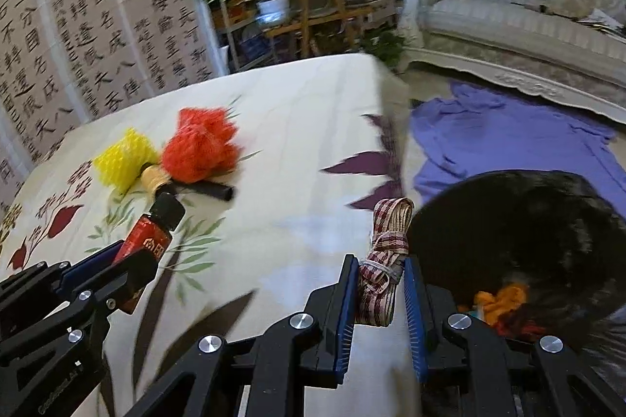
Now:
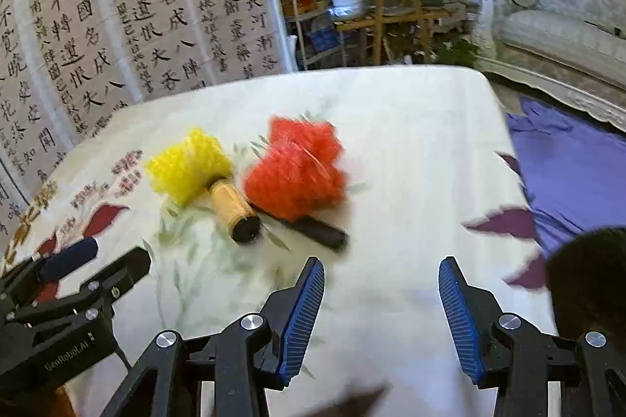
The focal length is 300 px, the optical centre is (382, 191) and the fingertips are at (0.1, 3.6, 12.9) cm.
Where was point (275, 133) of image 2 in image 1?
[181, 120]
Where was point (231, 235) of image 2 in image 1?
[154, 203]
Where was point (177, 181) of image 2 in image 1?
[117, 172]
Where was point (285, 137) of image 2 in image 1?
[187, 122]
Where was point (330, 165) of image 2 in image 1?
[222, 140]
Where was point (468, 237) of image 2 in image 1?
[325, 178]
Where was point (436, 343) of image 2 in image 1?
[291, 255]
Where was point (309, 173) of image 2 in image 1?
[204, 146]
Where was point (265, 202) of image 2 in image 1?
[174, 173]
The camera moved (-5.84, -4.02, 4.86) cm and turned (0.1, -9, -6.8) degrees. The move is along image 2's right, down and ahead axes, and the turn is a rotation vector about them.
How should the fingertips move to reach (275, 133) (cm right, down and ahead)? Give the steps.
Same point in image 1: (181, 120)
Lens distortion: too large to triangulate
Depth by eye ≈ 18.1 cm
Right of the camera ≈ -6.8 cm
Down from the camera ≈ -3.7 cm
From the fingertips = (right, down, depth) − fingertips = (-6.8, -3.7, 18.1) − (0.1, 3.6, 12.9) = (-6.9, -7.3, 5.2) cm
Between the fingers? no
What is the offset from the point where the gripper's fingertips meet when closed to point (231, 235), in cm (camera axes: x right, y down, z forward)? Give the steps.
Same point in image 1: (154, 203)
Lens distortion: too large to triangulate
Depth by eye ≈ 17.9 cm
Right of the camera ≈ -9.9 cm
Down from the camera ≈ 2.9 cm
From the fingertips = (right, down, depth) − fingertips = (-9.9, 2.9, 17.9) − (0.1, 3.6, 12.9) = (-10.0, -0.7, 5.0) cm
Between the fingers? no
